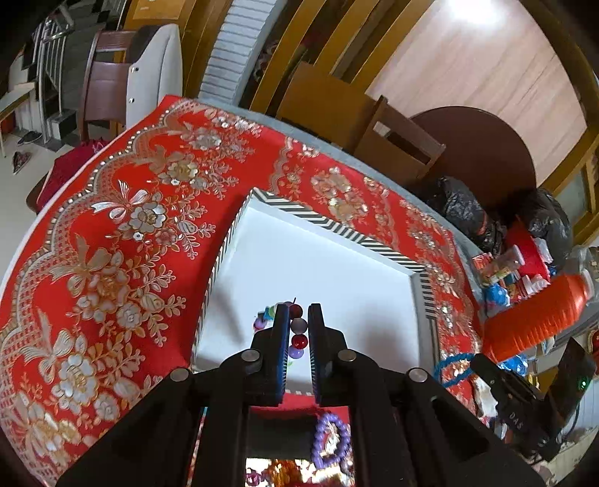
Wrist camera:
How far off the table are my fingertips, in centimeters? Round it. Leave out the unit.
12
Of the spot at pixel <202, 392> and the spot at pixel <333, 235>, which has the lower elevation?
spot at pixel <333, 235>
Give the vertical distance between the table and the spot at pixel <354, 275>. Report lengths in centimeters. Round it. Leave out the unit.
0
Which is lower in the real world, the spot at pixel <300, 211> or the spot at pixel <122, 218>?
spot at pixel <122, 218>
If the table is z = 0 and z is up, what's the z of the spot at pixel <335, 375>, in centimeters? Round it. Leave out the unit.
16
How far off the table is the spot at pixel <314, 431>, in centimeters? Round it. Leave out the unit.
3
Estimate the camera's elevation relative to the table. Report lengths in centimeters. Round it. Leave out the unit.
23
